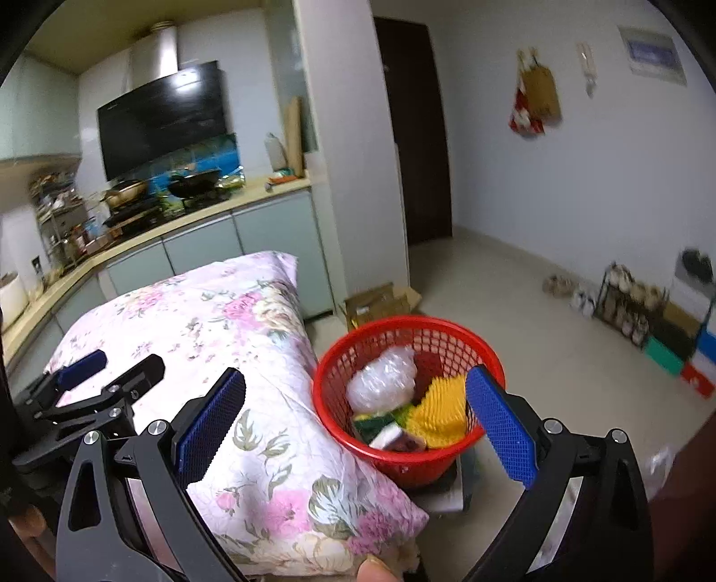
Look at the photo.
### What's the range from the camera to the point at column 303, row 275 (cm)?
Estimated at 139 cm.

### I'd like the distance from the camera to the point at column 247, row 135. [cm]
Around 142 cm.

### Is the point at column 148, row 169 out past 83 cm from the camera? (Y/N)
Y

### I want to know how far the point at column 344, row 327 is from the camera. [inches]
57 in, roughly.

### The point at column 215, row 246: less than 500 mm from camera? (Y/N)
N

